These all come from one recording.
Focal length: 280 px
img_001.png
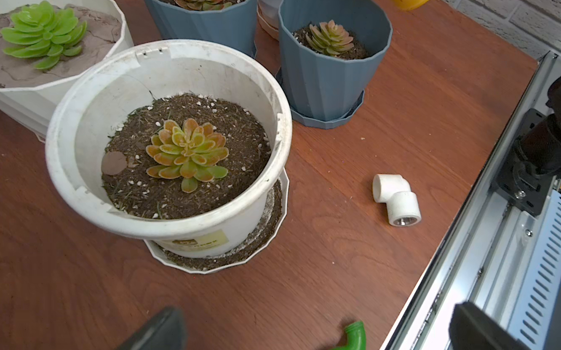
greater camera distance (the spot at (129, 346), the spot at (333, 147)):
The spot at (333, 147)
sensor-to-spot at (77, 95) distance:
23 centimetres
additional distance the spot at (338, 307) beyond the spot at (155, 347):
22 centimetres
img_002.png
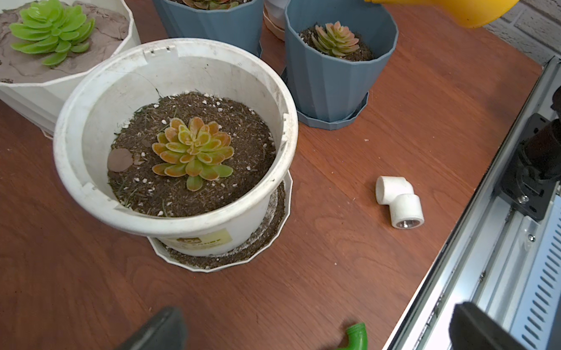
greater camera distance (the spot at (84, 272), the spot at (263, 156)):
The spot at (84, 272)
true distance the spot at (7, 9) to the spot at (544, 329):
65 centimetres
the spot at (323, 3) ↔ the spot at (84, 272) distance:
39 centimetres
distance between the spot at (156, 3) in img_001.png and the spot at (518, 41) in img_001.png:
73 centimetres
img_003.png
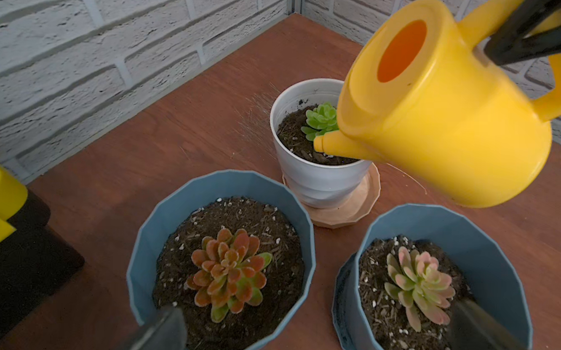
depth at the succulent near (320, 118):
33 centimetres
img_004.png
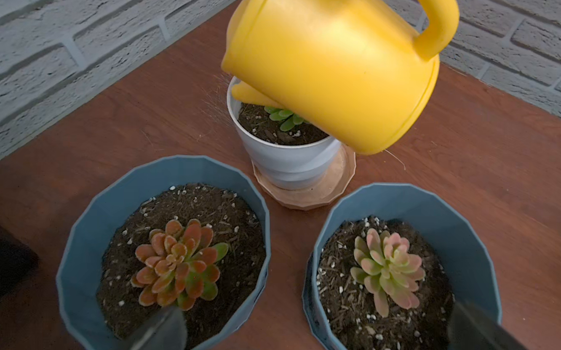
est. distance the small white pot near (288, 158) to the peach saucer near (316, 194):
10 centimetres
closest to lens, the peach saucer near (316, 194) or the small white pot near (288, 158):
The small white pot
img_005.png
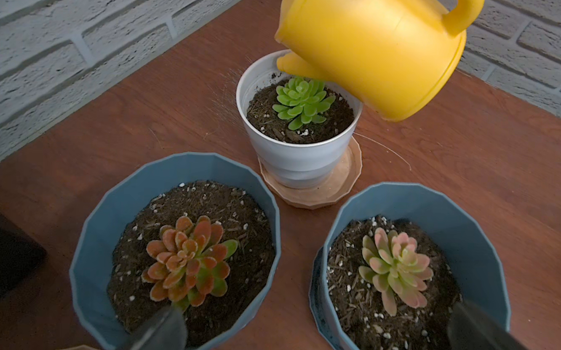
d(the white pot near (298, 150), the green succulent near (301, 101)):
6 centimetres
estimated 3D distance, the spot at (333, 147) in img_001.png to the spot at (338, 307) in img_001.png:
19 centimetres
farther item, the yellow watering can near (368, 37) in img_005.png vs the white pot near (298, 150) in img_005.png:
The white pot
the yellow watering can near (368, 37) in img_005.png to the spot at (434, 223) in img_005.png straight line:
17 centimetres
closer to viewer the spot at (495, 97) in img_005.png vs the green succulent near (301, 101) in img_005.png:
The green succulent near (301, 101) in img_005.png
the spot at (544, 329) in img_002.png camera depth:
30 centimetres
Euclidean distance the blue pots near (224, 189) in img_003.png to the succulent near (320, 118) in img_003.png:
13 centimetres
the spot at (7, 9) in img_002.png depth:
31 centimetres
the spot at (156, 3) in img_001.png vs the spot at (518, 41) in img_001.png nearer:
The spot at (156, 3) in img_001.png
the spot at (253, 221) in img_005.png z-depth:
26 centimetres
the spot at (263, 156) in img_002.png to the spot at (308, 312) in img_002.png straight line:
16 centimetres
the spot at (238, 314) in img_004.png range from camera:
20 centimetres
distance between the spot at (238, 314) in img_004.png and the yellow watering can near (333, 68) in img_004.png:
16 centimetres
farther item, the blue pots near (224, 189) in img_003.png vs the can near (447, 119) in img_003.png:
The blue pots
